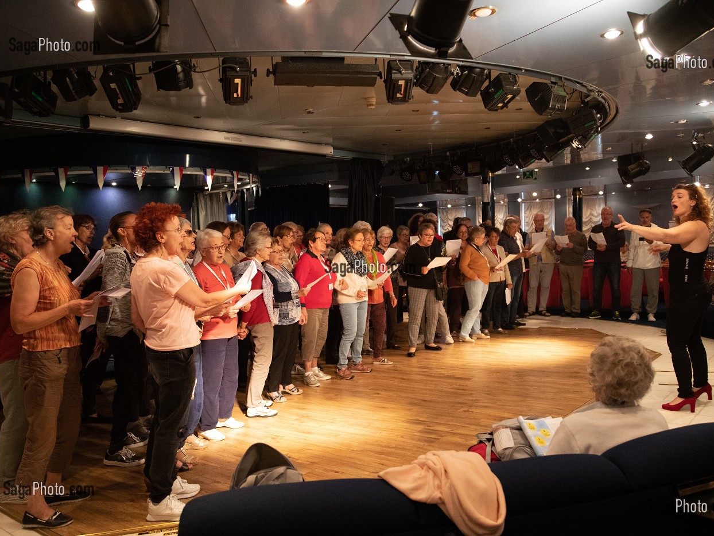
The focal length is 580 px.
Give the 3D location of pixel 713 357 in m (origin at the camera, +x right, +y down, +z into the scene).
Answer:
(3.93, 0.99, 6.25)

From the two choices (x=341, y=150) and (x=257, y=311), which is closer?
(x=257, y=311)

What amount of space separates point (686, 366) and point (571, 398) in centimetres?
96

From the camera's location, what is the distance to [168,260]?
9.75 feet

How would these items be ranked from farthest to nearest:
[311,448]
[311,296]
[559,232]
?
[559,232] → [311,296] → [311,448]

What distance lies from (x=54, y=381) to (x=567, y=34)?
14.2 feet

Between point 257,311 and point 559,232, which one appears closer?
point 257,311

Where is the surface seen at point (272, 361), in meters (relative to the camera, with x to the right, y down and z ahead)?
(-0.74, 0.82, 5.05)

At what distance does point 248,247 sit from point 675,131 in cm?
765

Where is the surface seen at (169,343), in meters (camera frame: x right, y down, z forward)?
(-0.93, 0.37, 2.86)

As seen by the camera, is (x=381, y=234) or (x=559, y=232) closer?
(x=381, y=234)

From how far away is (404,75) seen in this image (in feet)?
17.2

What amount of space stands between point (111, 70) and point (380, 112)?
3.81 metres

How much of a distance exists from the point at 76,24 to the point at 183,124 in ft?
14.3

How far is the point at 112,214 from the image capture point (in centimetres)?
1137

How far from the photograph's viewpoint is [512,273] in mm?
8669

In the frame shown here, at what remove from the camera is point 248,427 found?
4441mm

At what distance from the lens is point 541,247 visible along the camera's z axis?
8.74 meters

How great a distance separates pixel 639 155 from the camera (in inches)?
393

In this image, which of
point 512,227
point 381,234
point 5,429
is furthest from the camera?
point 512,227

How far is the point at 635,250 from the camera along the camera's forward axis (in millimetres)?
8759

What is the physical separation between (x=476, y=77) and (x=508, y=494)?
15.2ft

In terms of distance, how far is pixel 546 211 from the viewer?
17641 millimetres
